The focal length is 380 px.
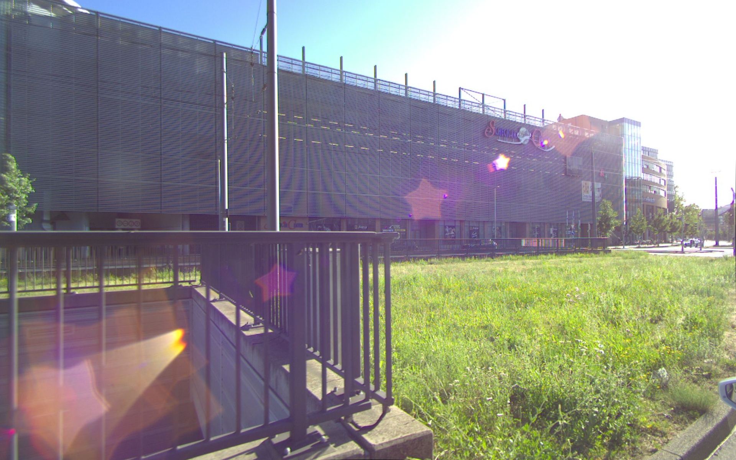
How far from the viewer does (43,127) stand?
34.6 m

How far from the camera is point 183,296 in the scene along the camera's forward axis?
8.55m

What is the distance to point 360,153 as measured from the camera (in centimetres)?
5128

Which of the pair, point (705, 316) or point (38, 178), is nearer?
point (705, 316)

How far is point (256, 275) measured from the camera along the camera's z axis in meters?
4.26

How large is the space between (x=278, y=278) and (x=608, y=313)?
5.86m

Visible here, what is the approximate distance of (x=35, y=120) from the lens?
35912 mm

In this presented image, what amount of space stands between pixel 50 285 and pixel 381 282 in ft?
31.7

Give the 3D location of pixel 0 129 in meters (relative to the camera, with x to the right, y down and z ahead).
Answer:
(-32.84, -8.80, 33.46)

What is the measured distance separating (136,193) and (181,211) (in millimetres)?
4778

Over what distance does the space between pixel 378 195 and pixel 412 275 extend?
4166 centimetres

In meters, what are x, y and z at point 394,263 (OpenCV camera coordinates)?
(1.21, 1.53, 19.34)

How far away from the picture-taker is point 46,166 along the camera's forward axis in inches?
1367

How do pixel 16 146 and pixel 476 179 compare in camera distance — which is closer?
pixel 16 146

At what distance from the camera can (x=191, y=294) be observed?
8093mm

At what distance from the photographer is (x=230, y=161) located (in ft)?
141

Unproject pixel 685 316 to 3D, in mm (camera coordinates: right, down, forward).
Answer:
(4771, 1220, 5728)

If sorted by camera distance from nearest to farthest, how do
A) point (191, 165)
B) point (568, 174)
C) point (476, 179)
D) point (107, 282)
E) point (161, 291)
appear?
point (161, 291), point (107, 282), point (191, 165), point (476, 179), point (568, 174)

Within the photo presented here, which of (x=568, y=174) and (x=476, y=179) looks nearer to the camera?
(x=476, y=179)

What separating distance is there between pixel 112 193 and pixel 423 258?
1286 inches

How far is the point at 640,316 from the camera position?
216 inches

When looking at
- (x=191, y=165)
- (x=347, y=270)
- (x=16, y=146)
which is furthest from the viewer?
(x=191, y=165)

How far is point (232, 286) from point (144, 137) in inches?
1652
